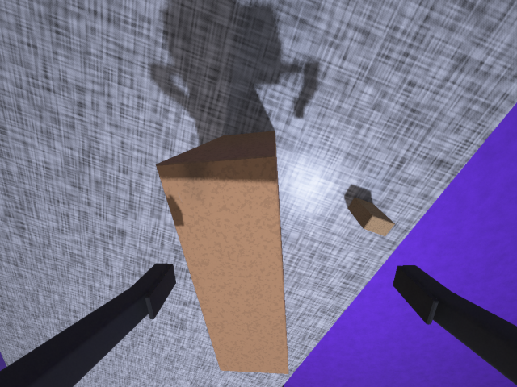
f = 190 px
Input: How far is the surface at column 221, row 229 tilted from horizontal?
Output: 0 deg
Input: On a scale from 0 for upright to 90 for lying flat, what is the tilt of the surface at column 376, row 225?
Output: 90 deg
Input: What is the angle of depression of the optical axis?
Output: 66 deg
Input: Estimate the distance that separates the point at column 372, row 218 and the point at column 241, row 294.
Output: 16.5 centimeters
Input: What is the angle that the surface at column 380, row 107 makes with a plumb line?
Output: 90 deg
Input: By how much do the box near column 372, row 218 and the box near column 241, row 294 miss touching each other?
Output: 9.5 centimeters
